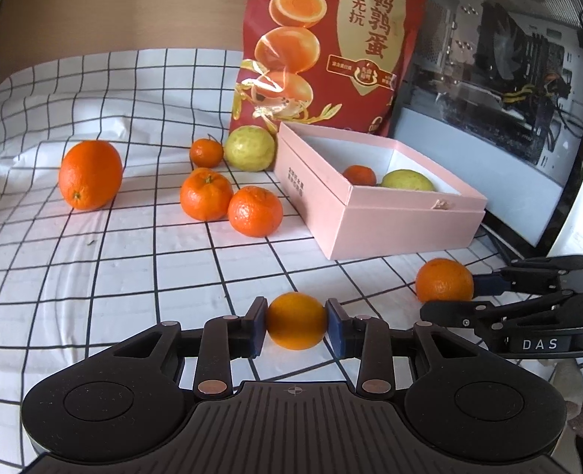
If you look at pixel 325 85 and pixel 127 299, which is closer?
pixel 127 299

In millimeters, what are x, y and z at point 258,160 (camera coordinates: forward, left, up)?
(335, 41, 95)

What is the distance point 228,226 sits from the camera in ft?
0.81

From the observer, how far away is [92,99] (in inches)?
11.07

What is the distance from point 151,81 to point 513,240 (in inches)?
21.99

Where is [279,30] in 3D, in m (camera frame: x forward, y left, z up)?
(0.301, 0.017, 0.279)

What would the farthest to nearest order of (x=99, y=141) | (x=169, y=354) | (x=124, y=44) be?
(x=124, y=44), (x=99, y=141), (x=169, y=354)

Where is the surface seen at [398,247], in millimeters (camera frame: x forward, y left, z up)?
(251, -101, -10)

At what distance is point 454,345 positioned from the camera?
0.07 m

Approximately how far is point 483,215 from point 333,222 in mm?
197

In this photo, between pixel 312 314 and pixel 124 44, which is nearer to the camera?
pixel 312 314

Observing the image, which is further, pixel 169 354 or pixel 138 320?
pixel 138 320

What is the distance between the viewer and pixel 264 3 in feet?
0.92

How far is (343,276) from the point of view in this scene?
0.715ft

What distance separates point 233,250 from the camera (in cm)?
22.1

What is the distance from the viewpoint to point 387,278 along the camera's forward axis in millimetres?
224

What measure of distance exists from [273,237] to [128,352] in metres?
0.18

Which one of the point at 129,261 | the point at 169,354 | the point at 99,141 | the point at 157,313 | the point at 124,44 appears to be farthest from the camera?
the point at 124,44

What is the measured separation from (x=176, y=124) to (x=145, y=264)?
0.25 metres

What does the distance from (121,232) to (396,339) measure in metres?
0.23

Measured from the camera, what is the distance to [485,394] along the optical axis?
0.05 m

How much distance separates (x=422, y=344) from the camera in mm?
76
